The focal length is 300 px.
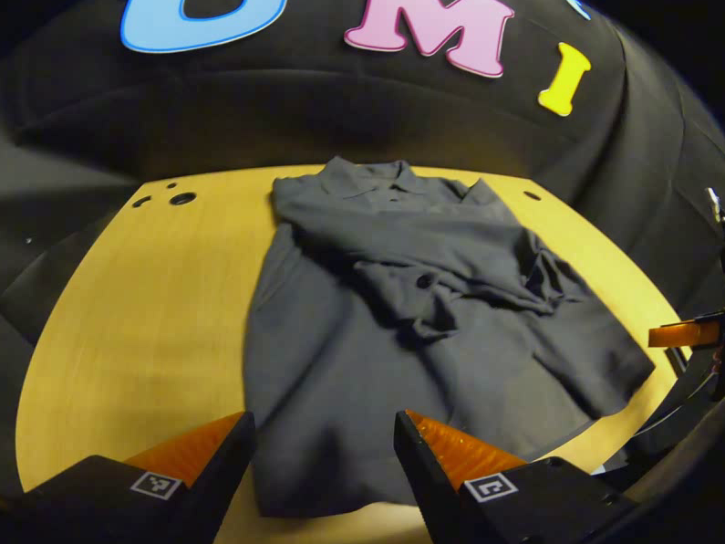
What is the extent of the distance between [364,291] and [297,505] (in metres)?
0.222

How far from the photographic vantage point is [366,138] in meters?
0.557

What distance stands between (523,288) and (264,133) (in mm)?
526

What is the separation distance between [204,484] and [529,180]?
39.35 inches

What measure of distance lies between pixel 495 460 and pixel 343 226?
0.947ft

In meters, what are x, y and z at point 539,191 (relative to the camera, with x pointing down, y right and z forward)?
(-0.272, 0.523, 0.713)

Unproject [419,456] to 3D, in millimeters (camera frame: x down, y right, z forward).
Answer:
(79, 25, 89)

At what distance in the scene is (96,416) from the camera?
0.453ft

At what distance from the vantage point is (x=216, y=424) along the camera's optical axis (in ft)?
0.337

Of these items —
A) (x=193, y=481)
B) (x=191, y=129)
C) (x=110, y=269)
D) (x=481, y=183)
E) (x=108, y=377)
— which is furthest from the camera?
(x=481, y=183)

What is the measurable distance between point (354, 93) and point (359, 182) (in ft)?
0.675

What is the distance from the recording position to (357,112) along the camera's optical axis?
0.498 meters

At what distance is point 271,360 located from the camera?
0.223 m

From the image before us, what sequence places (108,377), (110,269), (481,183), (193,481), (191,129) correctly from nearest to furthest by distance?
(193,481) < (108,377) < (110,269) < (191,129) < (481,183)

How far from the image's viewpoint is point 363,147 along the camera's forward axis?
22.69 inches

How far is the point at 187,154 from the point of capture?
0.469m

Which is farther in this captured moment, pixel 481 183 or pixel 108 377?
pixel 481 183

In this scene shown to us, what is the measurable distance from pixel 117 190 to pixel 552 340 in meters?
0.809

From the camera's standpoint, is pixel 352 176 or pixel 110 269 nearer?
pixel 110 269

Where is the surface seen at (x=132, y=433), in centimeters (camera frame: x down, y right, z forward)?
(14.3, -17.7, 14.1)

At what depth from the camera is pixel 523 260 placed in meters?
0.342

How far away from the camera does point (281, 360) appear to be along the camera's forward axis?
22.3cm

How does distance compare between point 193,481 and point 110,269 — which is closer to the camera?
point 193,481
